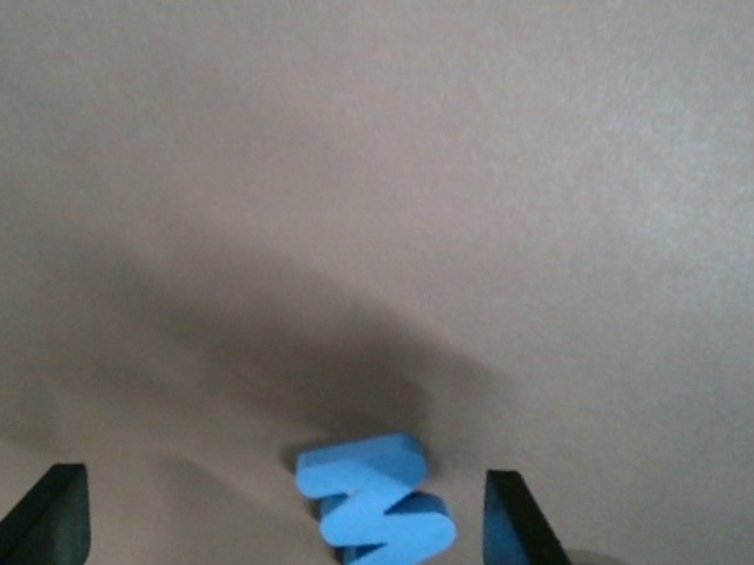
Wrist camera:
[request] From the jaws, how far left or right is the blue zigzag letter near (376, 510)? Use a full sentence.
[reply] For the fingers to line up with the blue zigzag letter near (376, 510), the hand should shift 2.2 cm right.
